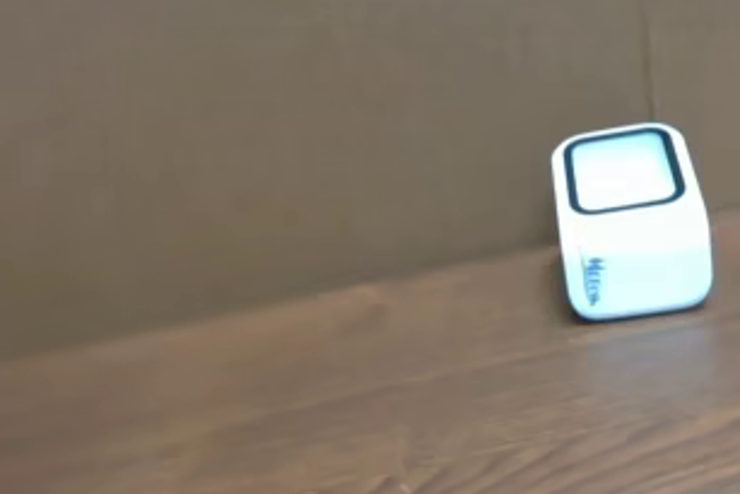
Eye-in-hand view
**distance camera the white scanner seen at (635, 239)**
Maybe 47.9 centimetres.

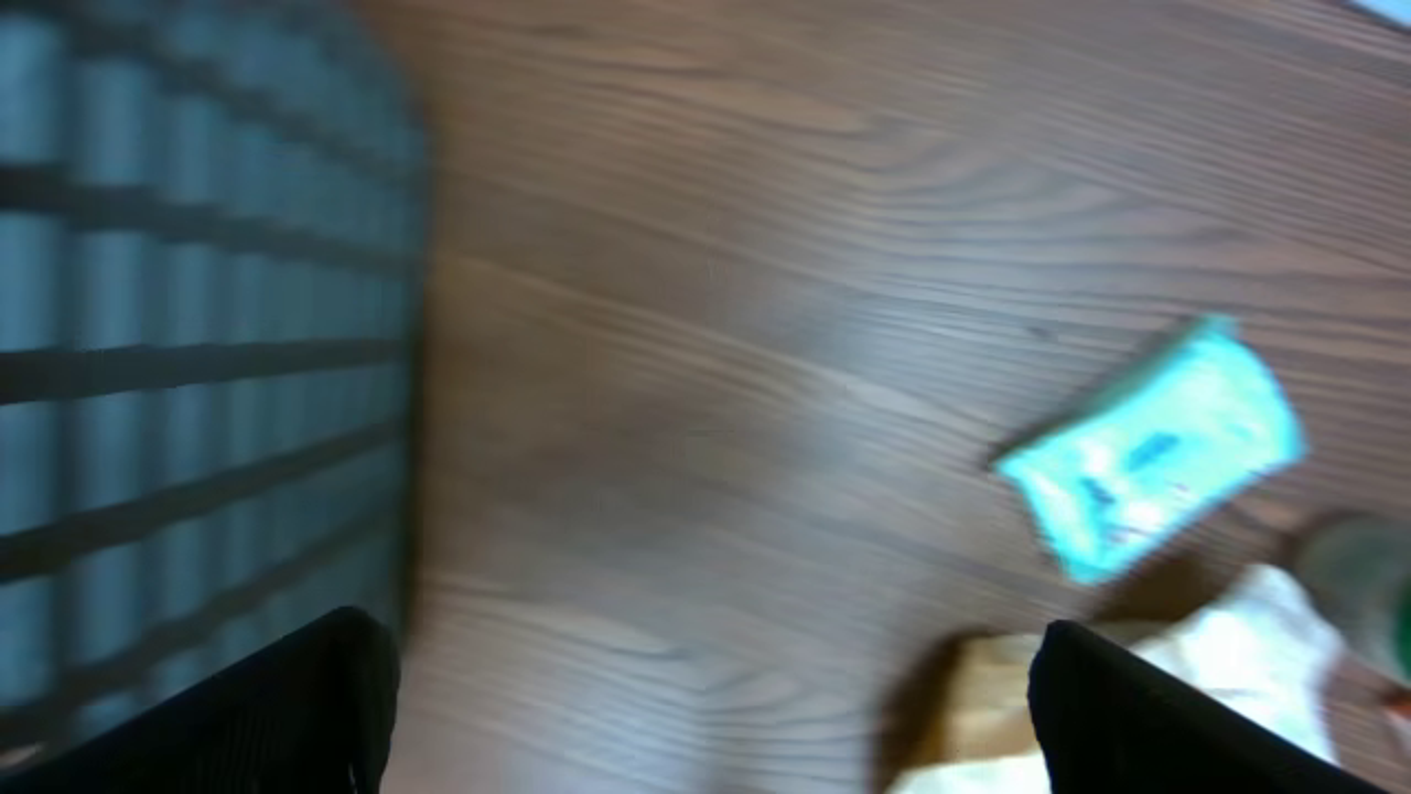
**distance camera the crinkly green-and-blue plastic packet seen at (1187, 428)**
Maybe 32.6 centimetres.

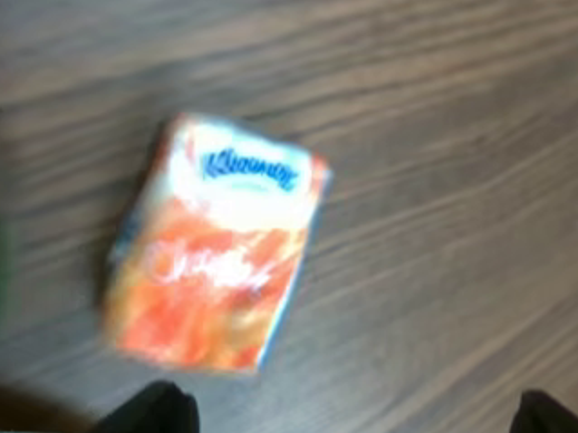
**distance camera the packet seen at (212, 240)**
Maybe 17.1 centimetres.

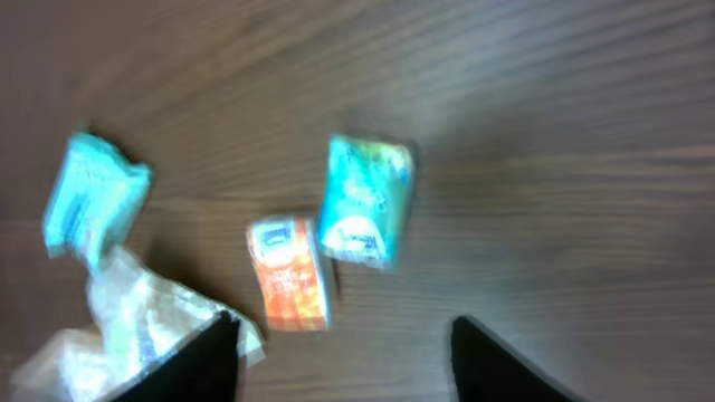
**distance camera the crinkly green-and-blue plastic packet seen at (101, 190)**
Maybe 29.7 centimetres.

